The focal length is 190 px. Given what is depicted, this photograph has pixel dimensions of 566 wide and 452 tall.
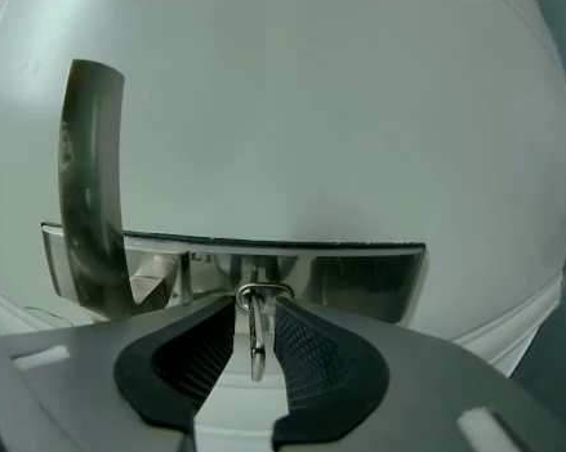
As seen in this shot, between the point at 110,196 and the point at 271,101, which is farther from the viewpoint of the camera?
the point at 271,101

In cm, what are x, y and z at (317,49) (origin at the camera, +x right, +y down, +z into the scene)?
(2.7, -11.5, 10.0)

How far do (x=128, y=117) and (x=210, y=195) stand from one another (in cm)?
7.7

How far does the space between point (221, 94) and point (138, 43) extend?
0.08 m

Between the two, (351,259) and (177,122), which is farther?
(351,259)

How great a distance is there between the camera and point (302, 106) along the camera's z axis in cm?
10.9

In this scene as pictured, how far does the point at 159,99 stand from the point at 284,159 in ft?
0.29

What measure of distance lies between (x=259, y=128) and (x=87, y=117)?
0.295 feet

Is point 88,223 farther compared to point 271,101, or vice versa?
point 271,101

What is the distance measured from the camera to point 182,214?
0.11 meters

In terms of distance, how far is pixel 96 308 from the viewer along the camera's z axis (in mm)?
74

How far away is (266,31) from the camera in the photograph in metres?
0.09

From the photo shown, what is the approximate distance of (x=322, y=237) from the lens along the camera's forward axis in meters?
0.13

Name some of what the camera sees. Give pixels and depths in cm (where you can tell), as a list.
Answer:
- silver key (257, 334)
- lever handle (89, 180): 5.7 cm

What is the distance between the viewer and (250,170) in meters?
0.11

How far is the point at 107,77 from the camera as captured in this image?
0.168 feet

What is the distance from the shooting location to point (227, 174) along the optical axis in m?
0.11

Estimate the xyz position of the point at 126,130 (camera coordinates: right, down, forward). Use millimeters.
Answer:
(-98, -60, 92)
